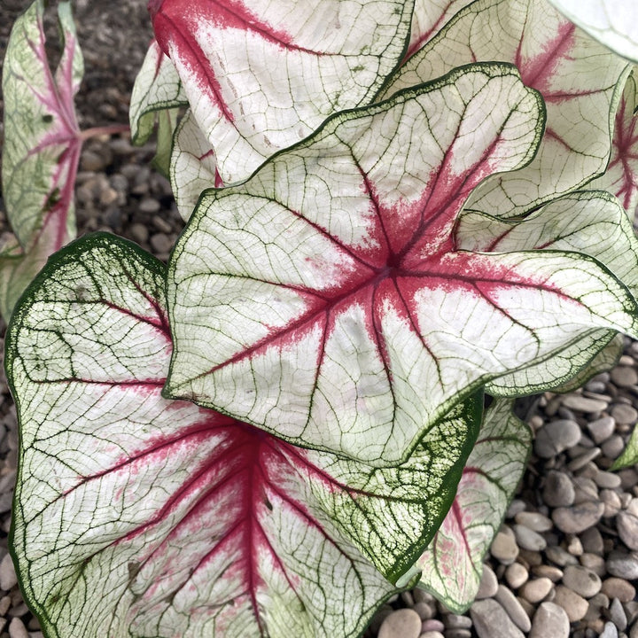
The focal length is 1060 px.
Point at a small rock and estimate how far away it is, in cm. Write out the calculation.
Position in the image: (556, 438)
Edge pixels: (534, 450), (578, 425)
Size in pixels = sqrt((578 - 534)^2 + (450 - 425)^2) = 51 px
Physical size: about 2.8 cm
Distance = focal length * physical size / size in pixels = 1060 * 2.8 / 51 = 58.2 cm
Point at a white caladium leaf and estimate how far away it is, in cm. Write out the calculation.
Position in the image: (477, 508)
Edge pixels: (441, 600), (510, 401)
Size in pixels = sqrt((510 - 441)^2 + (600 - 401)^2) = 211 px
Physical size: about 10.1 cm
Distance = focal length * physical size / size in pixels = 1060 * 10.1 / 211 = 50.7 cm
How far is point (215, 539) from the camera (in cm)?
45.8
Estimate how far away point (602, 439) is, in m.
0.606
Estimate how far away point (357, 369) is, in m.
0.397
